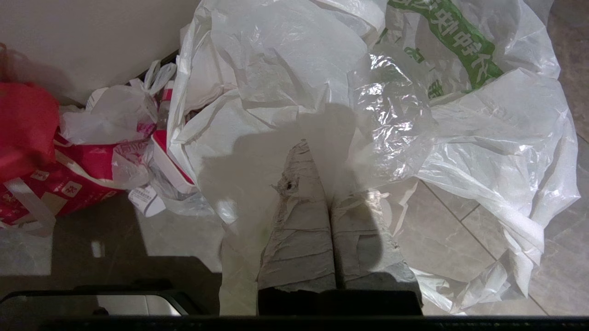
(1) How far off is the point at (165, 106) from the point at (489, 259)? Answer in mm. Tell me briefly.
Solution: Somewhere around 842 millimeters.
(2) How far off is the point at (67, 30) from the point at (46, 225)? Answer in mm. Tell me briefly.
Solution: Somewhere around 398 millimeters.
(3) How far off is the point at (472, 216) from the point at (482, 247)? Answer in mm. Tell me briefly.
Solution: Somewhere around 69 millimeters.
